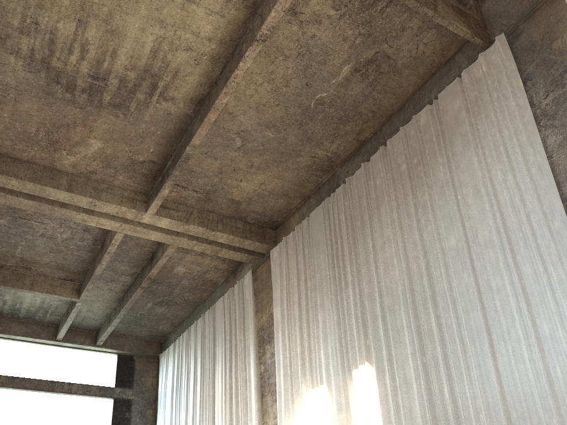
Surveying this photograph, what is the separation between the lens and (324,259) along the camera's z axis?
1233cm

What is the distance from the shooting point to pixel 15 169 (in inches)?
477

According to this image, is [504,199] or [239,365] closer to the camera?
[504,199]

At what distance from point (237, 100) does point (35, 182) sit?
192 inches

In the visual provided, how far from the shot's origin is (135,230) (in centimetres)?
1386

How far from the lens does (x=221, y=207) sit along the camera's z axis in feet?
46.6

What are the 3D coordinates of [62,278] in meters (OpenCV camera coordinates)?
(-6.84, 2.03, 16.82)

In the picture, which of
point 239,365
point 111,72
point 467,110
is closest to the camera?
point 467,110

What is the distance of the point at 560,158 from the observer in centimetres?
797

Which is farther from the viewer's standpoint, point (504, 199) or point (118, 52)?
point (118, 52)

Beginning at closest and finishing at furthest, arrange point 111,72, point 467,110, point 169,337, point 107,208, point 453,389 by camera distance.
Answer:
point 453,389 → point 467,110 → point 111,72 → point 107,208 → point 169,337

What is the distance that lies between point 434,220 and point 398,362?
2524 mm

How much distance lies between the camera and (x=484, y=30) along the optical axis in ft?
32.7

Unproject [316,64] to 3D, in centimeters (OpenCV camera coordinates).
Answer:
(61, -270, 1065)

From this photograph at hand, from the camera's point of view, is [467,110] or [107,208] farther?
[107,208]

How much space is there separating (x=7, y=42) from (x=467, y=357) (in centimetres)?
926

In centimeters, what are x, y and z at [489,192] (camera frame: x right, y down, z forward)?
(320, -30, 870)

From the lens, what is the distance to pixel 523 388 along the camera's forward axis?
7.10 m

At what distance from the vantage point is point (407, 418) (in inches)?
343

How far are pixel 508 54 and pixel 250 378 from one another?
367 inches

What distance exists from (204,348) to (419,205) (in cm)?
969

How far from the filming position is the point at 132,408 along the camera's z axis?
1982 centimetres

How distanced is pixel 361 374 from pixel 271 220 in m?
5.79
